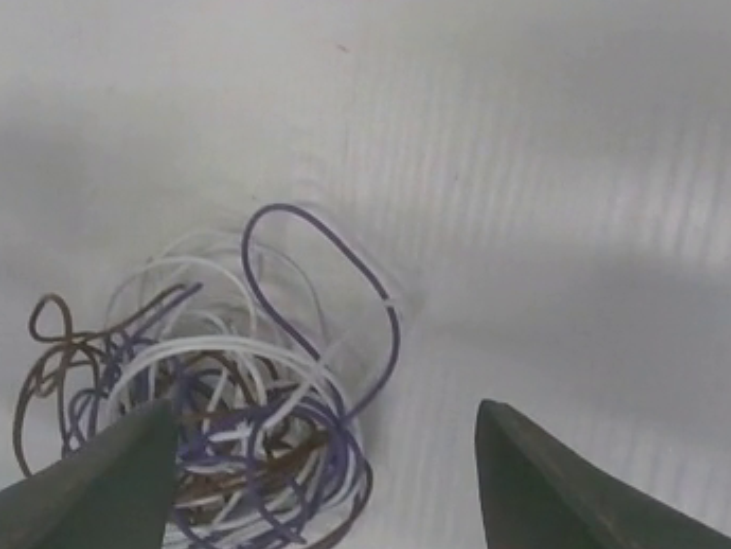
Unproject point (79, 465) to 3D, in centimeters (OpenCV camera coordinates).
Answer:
(-3.8, 2.5, 10.6)

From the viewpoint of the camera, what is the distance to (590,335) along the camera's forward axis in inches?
8.09

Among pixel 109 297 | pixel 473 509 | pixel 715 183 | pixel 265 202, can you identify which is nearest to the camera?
pixel 715 183

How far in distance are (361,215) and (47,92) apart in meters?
0.127

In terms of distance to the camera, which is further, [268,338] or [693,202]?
[268,338]

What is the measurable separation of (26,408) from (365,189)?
15.8cm

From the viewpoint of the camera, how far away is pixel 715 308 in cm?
19.3

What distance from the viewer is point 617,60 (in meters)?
0.200

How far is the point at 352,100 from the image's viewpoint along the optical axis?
0.756 ft

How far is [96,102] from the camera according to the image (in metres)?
0.271

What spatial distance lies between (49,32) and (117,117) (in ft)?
0.138

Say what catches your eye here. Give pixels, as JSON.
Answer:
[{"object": "cables", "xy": [219, 412]}]

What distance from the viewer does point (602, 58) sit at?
0.201 m

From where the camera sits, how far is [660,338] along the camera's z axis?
19.8 cm

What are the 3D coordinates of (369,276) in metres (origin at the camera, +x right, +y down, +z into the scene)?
(0.001, 0.000, 0.229)

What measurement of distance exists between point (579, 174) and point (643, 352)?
0.046m

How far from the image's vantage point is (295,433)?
8.80 inches

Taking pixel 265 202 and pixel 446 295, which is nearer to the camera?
pixel 446 295
